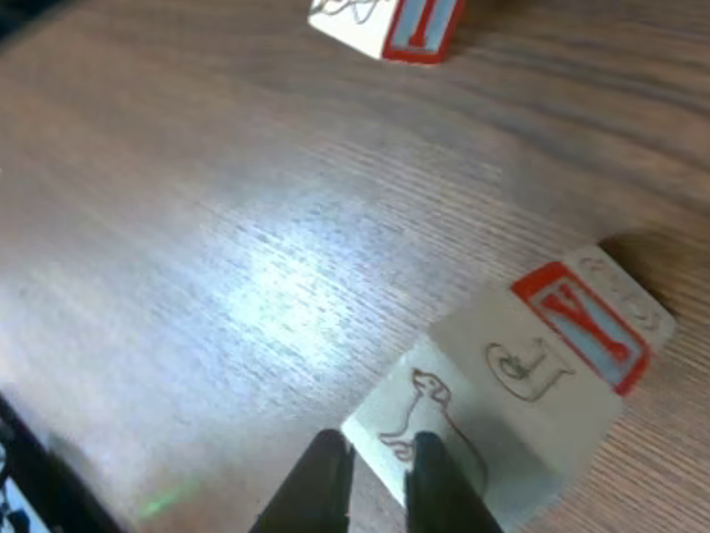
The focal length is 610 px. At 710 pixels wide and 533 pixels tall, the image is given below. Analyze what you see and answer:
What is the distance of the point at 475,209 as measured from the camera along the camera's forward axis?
7.54 inches

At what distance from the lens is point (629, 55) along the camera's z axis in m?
0.154

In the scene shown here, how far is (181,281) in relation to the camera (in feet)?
1.012

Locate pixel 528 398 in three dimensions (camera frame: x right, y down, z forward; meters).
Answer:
(0.029, 0.022, 0.103)

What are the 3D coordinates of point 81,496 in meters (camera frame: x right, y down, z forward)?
(-0.189, 0.159, 0.436)

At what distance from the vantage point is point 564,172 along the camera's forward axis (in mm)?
170

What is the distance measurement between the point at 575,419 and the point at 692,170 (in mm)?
82

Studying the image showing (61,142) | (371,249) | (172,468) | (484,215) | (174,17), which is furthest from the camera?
(61,142)

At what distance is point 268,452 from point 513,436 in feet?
0.678

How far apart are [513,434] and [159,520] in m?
0.326

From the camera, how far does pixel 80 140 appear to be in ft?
1.168

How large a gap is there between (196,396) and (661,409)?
225mm

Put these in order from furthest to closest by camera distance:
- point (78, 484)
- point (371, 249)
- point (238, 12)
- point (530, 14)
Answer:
point (78, 484), point (238, 12), point (371, 249), point (530, 14)

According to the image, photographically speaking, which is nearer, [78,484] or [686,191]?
[686,191]

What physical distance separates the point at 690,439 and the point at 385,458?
0.105 metres

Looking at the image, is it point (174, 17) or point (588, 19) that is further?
point (174, 17)

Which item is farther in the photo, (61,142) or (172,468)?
(61,142)

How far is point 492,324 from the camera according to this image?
0.114m

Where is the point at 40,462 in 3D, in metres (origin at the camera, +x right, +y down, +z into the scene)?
(-0.235, 0.146, 0.469)

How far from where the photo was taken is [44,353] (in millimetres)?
440

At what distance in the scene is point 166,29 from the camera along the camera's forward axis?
285 millimetres

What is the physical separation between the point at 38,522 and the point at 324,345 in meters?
0.303

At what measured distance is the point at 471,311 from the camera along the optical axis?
11.5cm
